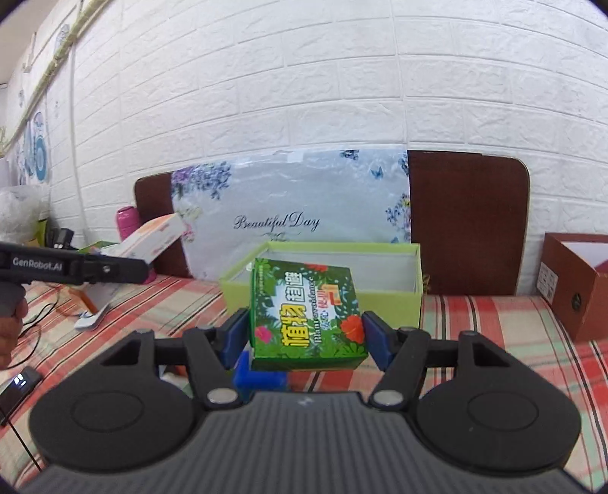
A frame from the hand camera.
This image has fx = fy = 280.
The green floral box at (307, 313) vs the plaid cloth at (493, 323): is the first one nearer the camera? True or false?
true
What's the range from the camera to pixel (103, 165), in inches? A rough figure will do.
Pixel (103, 165) appears at a camera distance of 26 in.
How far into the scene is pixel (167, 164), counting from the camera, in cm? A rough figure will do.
The range from the camera to pixel (167, 164) is 58 cm.
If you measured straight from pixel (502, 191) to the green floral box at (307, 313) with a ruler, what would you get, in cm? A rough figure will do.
Pixel (502, 191) and the green floral box at (307, 313) sit about 41 cm from each other.
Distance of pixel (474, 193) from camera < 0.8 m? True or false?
true
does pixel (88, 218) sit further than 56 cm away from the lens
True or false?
true
